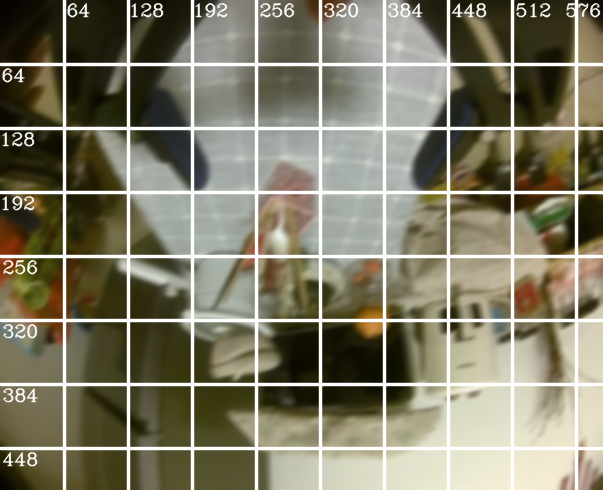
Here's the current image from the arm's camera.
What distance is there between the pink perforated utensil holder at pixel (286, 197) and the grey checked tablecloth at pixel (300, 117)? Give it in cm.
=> 12 cm
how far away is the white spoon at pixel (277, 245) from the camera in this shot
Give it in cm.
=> 38 cm
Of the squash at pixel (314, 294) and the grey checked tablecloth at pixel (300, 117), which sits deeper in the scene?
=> the squash
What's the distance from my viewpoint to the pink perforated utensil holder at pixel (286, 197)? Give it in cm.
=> 34 cm
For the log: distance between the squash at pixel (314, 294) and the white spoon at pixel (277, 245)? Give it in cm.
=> 23 cm
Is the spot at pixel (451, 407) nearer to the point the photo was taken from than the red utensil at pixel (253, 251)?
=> no
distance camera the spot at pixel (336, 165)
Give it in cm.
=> 39 cm
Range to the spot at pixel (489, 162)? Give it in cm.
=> 64 cm
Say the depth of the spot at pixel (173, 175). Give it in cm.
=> 40 cm
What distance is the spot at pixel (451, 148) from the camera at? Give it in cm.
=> 7 cm
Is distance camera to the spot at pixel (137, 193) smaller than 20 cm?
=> no
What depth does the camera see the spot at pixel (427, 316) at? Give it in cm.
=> 62 cm
